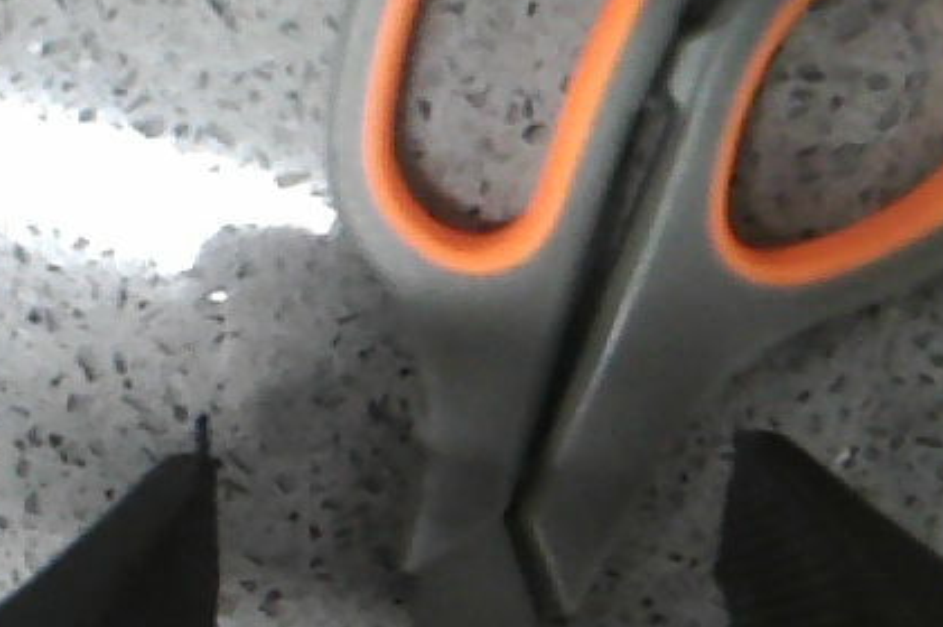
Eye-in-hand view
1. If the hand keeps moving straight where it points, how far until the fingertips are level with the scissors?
0.012m
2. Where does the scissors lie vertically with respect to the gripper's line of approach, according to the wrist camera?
0.007m up
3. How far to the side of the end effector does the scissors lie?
0.008m to the right
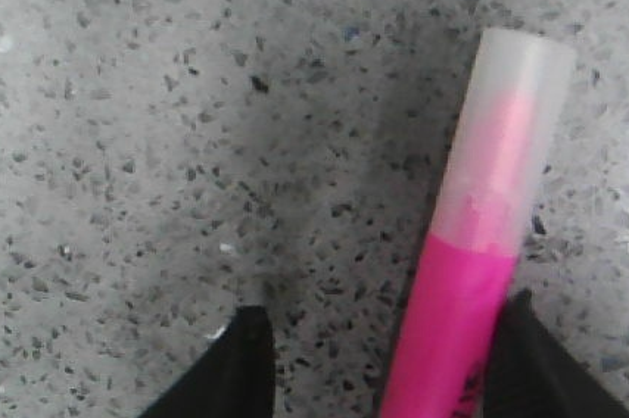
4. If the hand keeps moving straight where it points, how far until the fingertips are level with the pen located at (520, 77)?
0.013m
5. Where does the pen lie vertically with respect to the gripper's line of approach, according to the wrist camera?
0.043m up
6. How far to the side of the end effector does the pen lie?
0.022m to the right
